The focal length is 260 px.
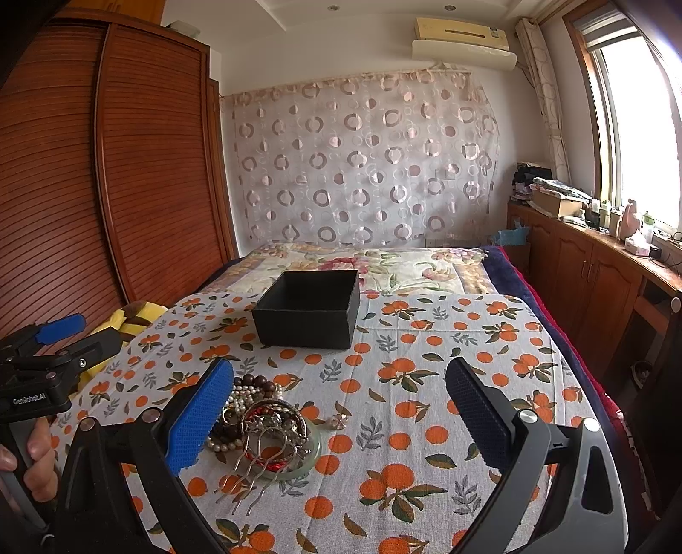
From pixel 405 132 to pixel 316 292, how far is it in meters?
1.905

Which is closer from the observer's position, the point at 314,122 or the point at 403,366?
the point at 403,366

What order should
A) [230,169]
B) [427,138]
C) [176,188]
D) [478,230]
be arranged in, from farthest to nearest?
[230,169]
[478,230]
[427,138]
[176,188]

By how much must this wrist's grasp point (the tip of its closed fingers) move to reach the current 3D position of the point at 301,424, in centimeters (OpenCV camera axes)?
(-3.3, 8.1, 7.4)

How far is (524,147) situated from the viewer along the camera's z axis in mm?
1576

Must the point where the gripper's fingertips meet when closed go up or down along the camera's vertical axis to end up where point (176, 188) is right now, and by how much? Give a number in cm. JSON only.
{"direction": "up", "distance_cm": 50.0}

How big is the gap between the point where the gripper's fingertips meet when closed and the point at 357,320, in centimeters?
25.8

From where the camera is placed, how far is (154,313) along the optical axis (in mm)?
596

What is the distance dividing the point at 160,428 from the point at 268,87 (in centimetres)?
254.4

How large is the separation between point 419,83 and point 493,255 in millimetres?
1500

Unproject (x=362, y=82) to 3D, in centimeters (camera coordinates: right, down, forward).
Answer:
(18.8, -165.2, 164.0)

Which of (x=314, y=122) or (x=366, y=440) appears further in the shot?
(x=314, y=122)

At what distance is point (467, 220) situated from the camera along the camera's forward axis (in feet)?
6.380

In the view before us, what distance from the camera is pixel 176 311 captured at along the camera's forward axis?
0.462m

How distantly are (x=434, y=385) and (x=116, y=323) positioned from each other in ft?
2.329

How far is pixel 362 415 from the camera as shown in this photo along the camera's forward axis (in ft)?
0.763

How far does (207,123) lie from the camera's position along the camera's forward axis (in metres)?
1.104

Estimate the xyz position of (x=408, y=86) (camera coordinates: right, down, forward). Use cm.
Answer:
(54.8, -160.3, 158.5)

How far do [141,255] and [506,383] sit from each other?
3.828 feet

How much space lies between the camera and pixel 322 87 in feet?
5.588

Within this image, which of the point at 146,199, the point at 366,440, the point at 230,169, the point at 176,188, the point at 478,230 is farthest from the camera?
the point at 230,169

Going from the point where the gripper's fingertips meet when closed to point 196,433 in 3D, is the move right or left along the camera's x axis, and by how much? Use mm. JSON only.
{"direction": "left", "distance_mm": 50}

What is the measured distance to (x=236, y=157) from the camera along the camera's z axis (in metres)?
2.059

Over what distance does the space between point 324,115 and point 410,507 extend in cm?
230.2

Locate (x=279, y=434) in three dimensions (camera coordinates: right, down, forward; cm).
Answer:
(-5.0, 12.4, 19.4)

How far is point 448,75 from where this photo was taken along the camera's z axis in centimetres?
145.8

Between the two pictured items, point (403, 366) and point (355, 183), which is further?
point (355, 183)
